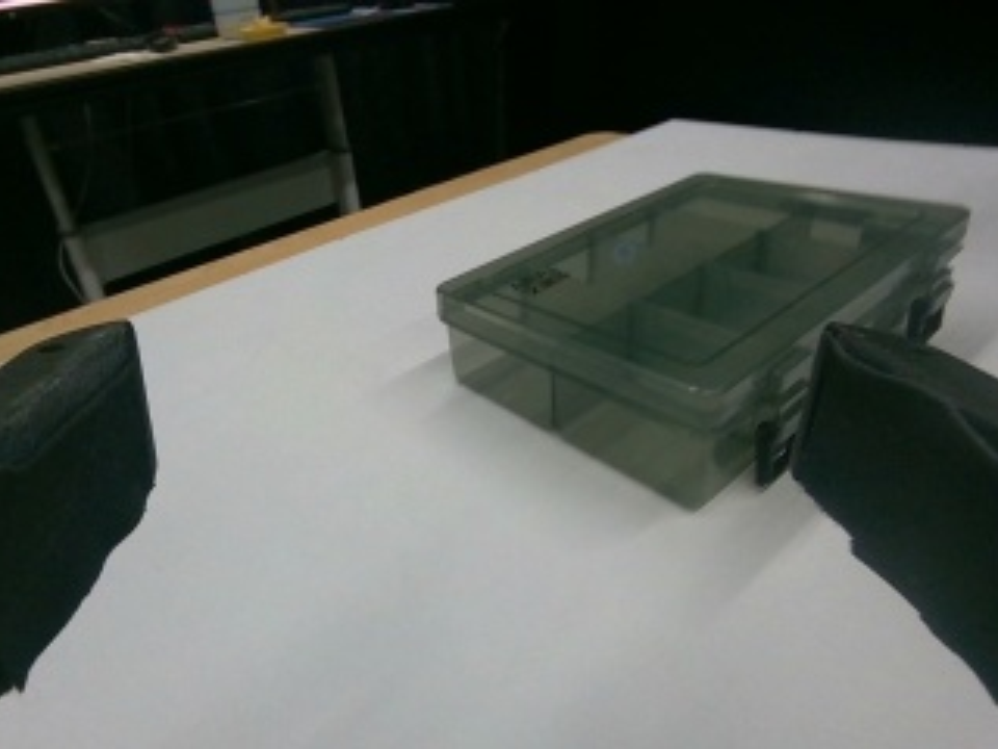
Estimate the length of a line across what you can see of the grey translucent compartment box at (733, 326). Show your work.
Real size ≈ 20.3 cm
Endpoints: (524, 415), (964, 230)
Size in the image = √((964 - 524)² + (415 - 230)²) = 477 px
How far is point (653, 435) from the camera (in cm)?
22.5
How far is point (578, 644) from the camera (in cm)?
18.9
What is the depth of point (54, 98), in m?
1.100
